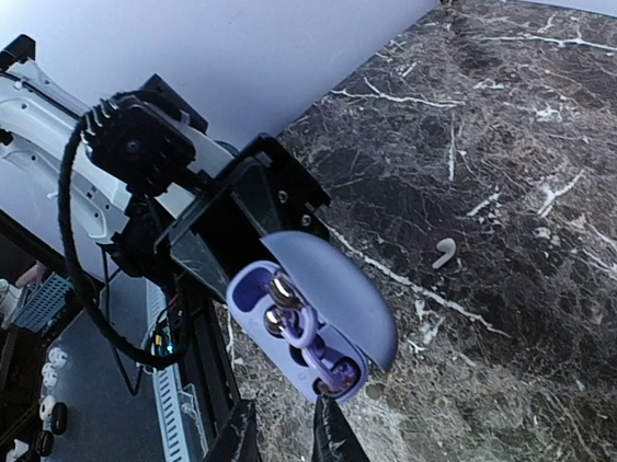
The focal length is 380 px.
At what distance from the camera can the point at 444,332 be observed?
0.295 meters

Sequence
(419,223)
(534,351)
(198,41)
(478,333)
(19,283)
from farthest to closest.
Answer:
(19,283)
(198,41)
(419,223)
(478,333)
(534,351)

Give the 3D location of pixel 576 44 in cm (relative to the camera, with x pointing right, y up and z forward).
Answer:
(36.8, 24.7, 37.6)

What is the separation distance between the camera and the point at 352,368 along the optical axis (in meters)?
0.127

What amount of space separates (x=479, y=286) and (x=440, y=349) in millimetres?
64

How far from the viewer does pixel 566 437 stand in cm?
19.0

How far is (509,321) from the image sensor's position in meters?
0.267

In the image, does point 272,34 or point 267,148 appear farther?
point 272,34

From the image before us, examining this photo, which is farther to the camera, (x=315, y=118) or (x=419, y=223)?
(x=315, y=118)

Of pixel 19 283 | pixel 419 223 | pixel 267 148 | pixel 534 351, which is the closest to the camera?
pixel 267 148

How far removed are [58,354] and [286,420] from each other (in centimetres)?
62.1

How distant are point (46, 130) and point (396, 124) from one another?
0.425m

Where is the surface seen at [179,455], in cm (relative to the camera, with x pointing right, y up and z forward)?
(-14.2, -25.6, 35.5)

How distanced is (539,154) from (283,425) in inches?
14.50

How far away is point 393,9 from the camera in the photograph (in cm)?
68.3

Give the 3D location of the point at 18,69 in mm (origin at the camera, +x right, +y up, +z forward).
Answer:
(-265, 149, 250)

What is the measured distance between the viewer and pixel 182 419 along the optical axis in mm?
386

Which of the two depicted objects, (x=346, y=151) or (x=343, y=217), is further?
(x=346, y=151)

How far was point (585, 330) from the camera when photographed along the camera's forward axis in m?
0.224

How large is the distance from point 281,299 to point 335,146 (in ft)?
1.486

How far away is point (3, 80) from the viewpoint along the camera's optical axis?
0.241m

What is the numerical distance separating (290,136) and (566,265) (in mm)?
498

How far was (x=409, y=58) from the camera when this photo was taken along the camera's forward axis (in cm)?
58.3
